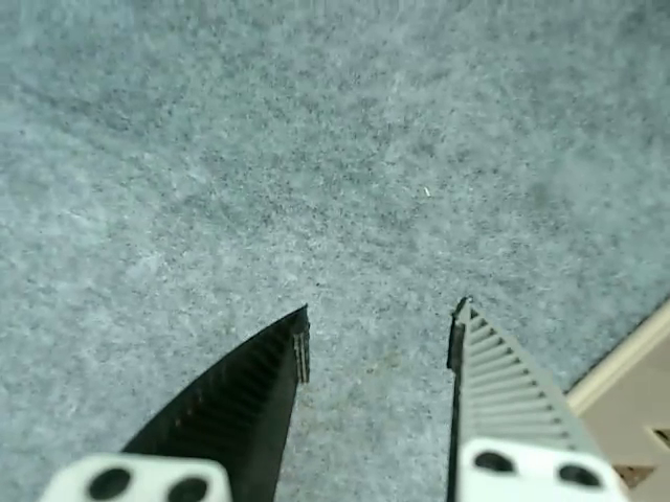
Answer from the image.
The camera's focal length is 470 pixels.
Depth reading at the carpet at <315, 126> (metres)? 0.137 meters.
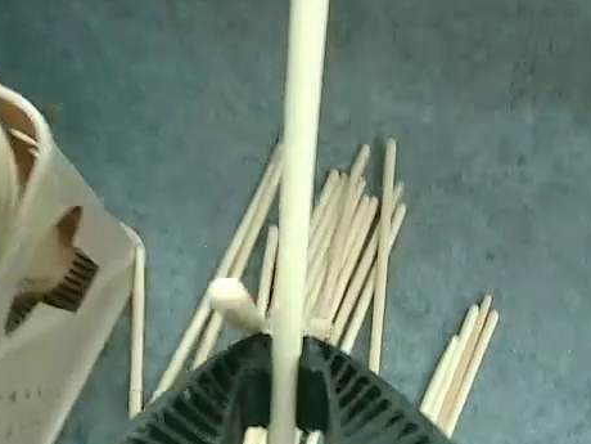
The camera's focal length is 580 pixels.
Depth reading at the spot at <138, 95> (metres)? 0.345 meters.
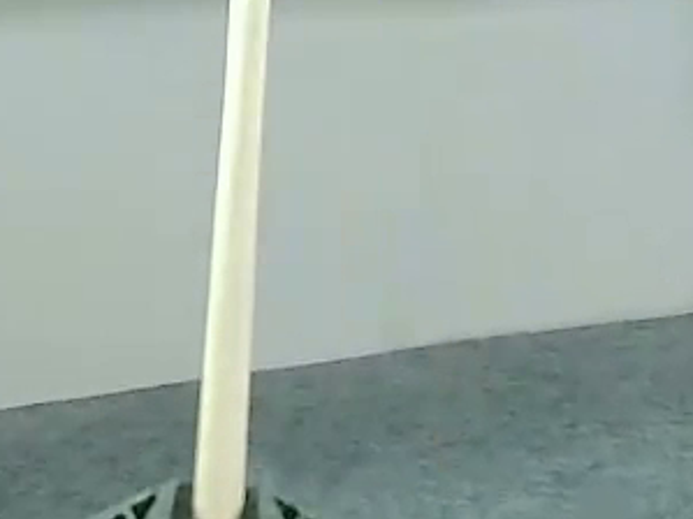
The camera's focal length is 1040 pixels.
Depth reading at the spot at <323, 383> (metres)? 0.584 meters.
